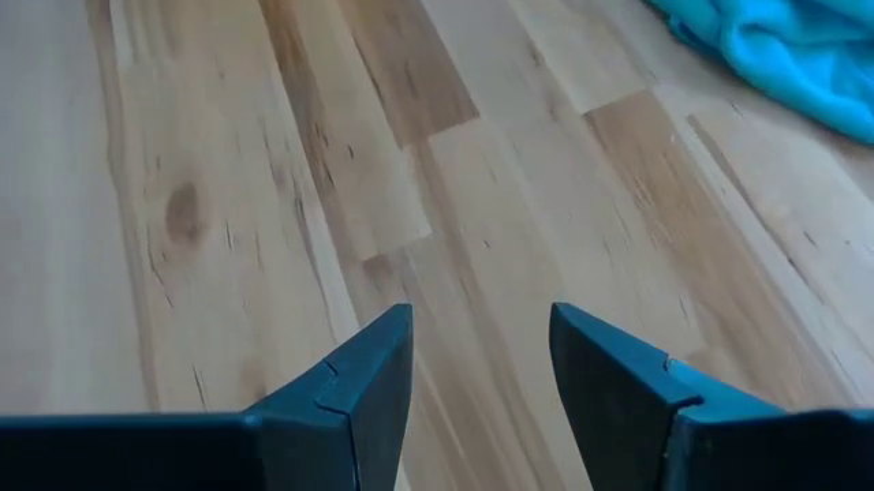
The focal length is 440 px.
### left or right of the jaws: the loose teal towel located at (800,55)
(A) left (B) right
(B)

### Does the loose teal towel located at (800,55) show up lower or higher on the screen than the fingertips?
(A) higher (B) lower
(A)

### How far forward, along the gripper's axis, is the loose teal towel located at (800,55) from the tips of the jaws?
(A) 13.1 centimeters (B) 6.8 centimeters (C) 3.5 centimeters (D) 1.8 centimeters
(A)

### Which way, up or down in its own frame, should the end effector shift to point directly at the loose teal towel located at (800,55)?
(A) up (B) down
(A)

